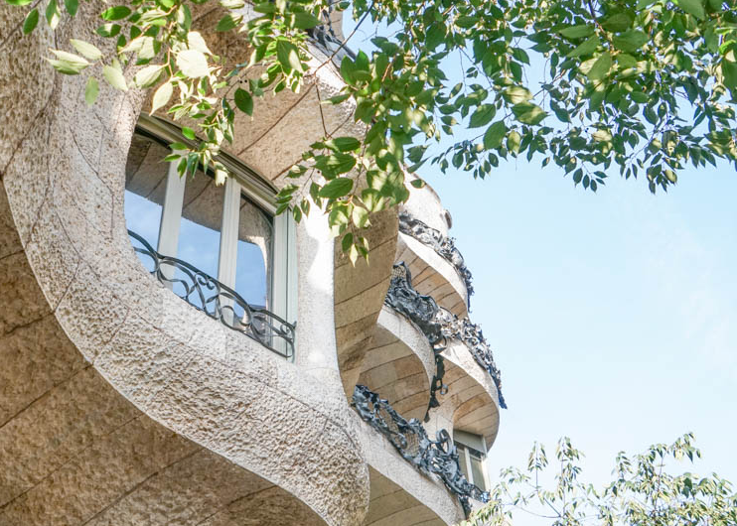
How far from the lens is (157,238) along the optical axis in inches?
228

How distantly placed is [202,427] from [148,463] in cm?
33

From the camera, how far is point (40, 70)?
3.62 m

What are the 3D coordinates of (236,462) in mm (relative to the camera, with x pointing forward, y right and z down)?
(4866, -715, 1088)

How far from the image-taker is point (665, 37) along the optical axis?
4.34 meters

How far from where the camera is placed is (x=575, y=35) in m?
3.37

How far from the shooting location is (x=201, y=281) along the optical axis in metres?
5.74

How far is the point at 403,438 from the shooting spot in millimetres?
10341

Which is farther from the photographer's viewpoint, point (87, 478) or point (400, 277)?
point (400, 277)

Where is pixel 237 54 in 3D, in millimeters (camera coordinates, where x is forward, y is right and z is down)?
(6551, -955, -1528)

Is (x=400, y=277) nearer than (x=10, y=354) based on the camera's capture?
No

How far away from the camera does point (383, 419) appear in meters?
11.0

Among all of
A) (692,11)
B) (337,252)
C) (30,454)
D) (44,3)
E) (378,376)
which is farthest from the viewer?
(378,376)

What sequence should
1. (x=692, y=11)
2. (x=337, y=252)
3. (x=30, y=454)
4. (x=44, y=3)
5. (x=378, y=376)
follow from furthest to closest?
(x=378, y=376) → (x=337, y=252) → (x=30, y=454) → (x=44, y=3) → (x=692, y=11)

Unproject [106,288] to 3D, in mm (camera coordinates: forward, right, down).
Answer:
(4511, -1319, 128)

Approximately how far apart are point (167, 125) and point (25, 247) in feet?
9.41

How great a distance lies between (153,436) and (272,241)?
256 cm

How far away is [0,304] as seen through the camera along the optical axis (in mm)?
3926

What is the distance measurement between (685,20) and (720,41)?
21cm

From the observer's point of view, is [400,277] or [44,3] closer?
[44,3]

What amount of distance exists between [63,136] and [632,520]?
7.35 metres

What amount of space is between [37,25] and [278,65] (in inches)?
39.6

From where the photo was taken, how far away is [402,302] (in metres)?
13.4
